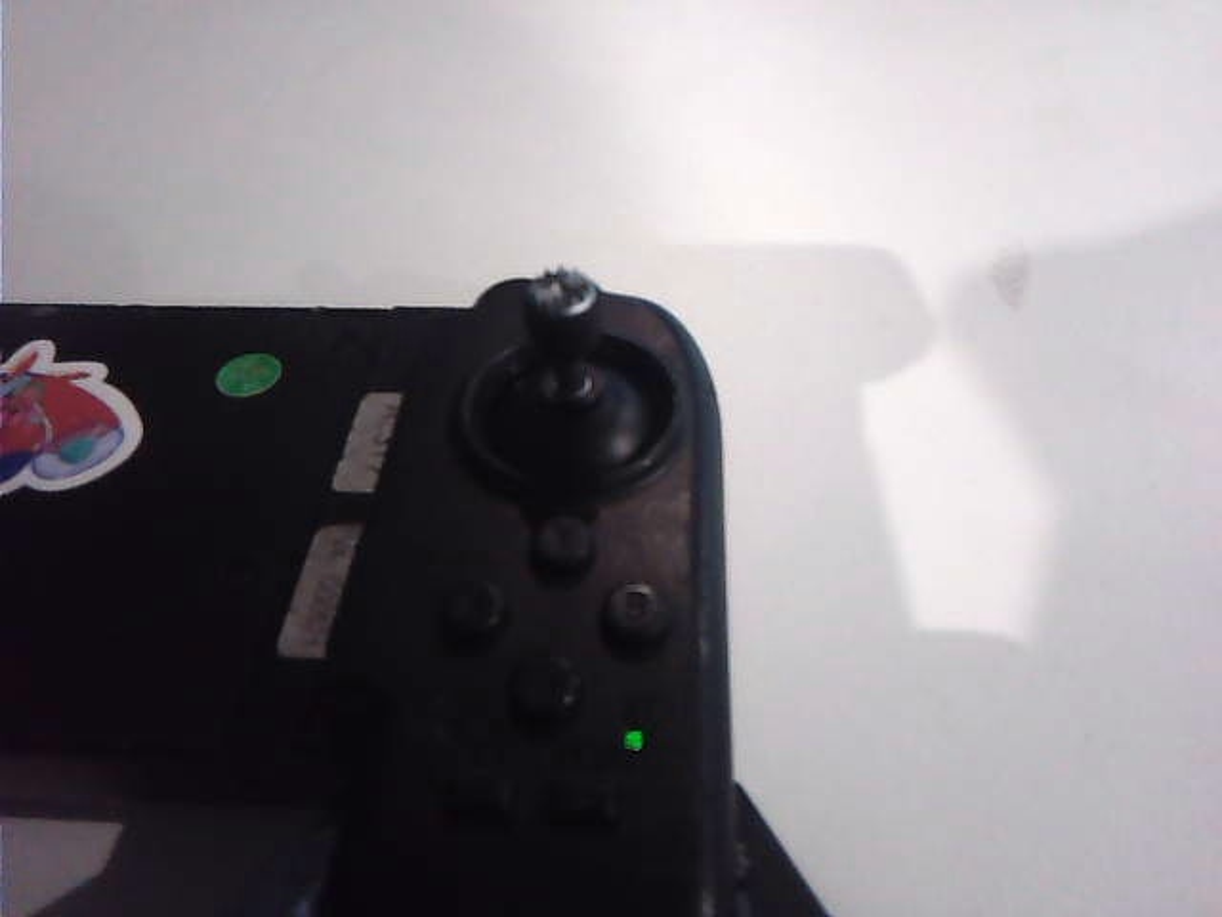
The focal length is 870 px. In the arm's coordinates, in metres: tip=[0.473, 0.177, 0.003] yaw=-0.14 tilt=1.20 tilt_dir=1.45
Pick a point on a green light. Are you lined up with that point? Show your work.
Green light: at (631, 740)
Where the gripper would land if lowered straight down: (540, 793)
Error right in the image ≈ 0.011 m
Error up in the image ≈ 0.003 m
Image right, in the arm's axes = (cos(yaw), sin(yaw)) = (cos(-0.14), sin(-0.14)) = (0.990, -0.140)
Image up, in the arm's axes = (-sin(yaw), cos(yaw)) = (0.140, 0.990)
Move = error right × image right + error up × image up = 0.011 × (0.990, -0.140) + 0.003 × (0.140, 0.990) = (0.011, 0.001) m
Target = tip + move = (0.473, 0.177) + (0.011, 0.001) = (0.484, 0.178) m
Length of the move = √(0.011² + 0.001²) = 0.011 m
Lined up (within 0.02 m)? 0.011 < 0.02, so yes
